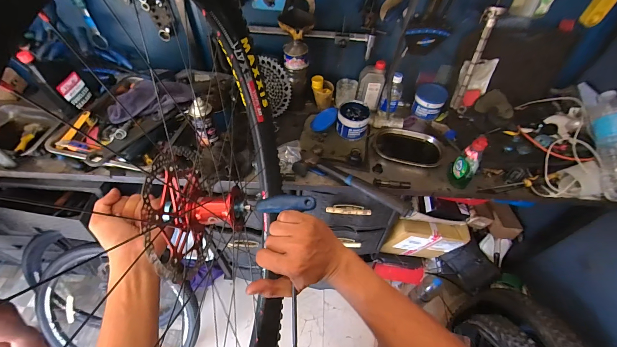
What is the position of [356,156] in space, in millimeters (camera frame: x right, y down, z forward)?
(144, -52, 834)

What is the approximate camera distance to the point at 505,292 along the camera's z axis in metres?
1.03

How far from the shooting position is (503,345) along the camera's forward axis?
92.1 centimetres

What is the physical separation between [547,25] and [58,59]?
1487 mm

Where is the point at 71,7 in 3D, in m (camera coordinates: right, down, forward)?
(-0.687, -0.483, 0.812)

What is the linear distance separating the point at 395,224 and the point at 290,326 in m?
0.74

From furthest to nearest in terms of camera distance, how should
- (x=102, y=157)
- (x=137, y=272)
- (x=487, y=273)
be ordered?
(x=487, y=273)
(x=102, y=157)
(x=137, y=272)

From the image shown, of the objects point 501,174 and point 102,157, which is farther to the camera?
point 501,174

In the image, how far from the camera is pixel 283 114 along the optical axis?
100.5cm

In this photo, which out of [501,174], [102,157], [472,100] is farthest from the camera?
[472,100]

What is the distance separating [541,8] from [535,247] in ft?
3.03

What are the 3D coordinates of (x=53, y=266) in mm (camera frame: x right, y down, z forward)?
(-975, 355, 1068)

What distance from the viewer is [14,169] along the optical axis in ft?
2.74

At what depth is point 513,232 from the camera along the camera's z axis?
1172mm

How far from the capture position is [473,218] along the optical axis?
43.91 inches

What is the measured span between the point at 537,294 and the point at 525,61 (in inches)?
34.47

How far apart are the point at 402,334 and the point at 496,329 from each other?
85.8cm

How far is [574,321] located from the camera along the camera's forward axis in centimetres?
95.0

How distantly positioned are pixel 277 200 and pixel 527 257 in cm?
121.8

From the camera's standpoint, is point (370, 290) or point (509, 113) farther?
point (509, 113)

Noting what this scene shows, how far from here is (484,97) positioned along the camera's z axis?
93.9cm

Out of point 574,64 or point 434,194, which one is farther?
point 574,64

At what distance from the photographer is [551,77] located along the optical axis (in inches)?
36.32
